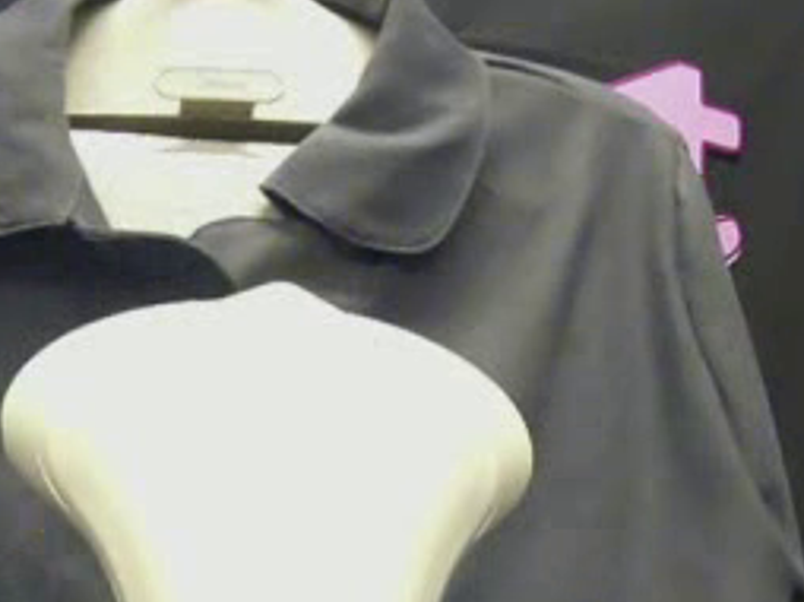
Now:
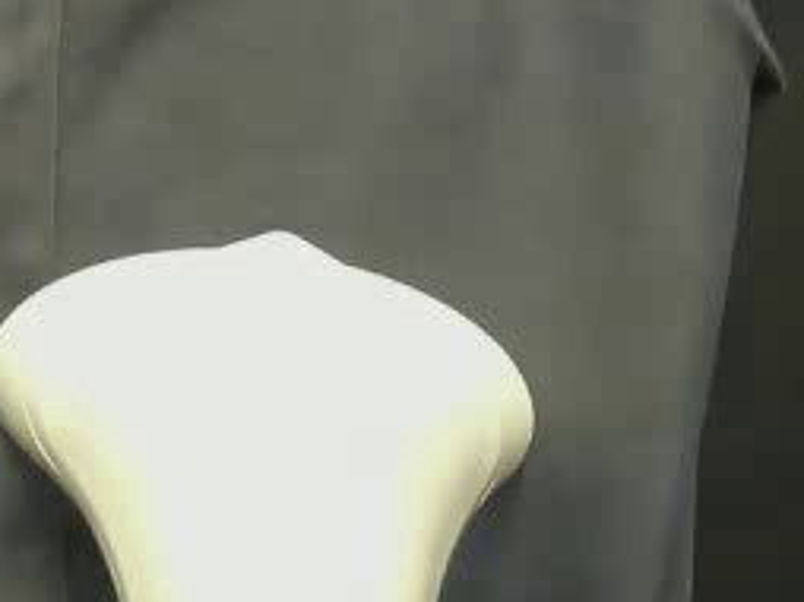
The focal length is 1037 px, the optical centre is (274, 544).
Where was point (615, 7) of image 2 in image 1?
[707, 562]
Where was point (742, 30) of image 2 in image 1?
[789, 570]
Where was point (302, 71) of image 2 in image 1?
out of view
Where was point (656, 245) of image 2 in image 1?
out of view
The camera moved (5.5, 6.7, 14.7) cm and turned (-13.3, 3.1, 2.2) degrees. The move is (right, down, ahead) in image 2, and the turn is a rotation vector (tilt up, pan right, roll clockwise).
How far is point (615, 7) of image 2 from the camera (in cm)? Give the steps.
In image 1: (707, 562)
Lens distortion: too large to triangulate
Depth ≈ 20.8 cm
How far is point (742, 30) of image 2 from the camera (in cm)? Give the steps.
In image 1: (789, 570)
Lens distortion: too large to triangulate
Depth ≈ 20.6 cm
